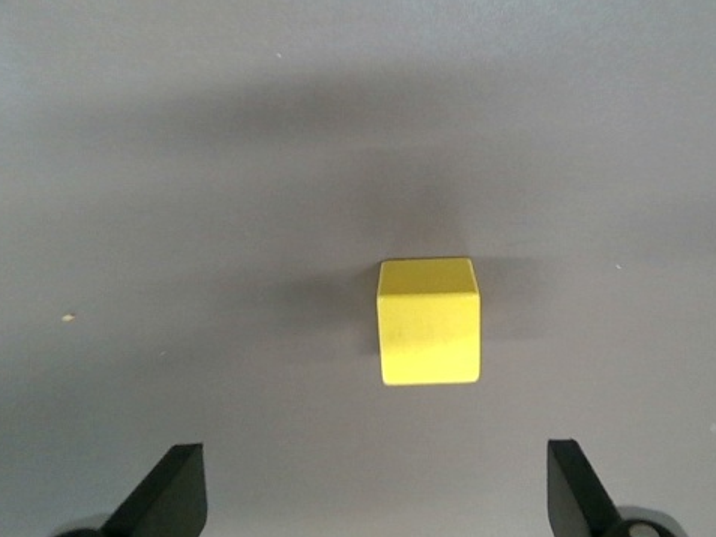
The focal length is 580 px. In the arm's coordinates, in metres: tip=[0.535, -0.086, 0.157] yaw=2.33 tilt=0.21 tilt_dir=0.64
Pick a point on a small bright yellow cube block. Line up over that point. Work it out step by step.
Small bright yellow cube block: at (430, 324)
Going straight down, the gripper lands at: (398, 268)
Offset right in the image ≈ 0.017 m
Offset up in the image ≈ -0.020 m
Image right, in the arm's axes = (cos(yaw), sin(yaw)) = (cos(2.33), sin(2.33)) = (-0.688, 0.725)
Image up, in the arm's axes = (-sin(yaw), cos(yaw)) = (-0.725, -0.688)
Move = offset right × image right + offset up × image up = 0.017 × (-0.688, 0.725) + (-0.020) × (-0.725, -0.688) = (0.003, 0.026) m
Target = tip + move = (0.535, -0.086) + (0.003, 0.026) = (0.538, -0.060) m
Length of the move = √(0.003² + 0.026²) = 0.026 m
Already lined up (within 0.02 m)? 0.026 ≥ 0.02, so no
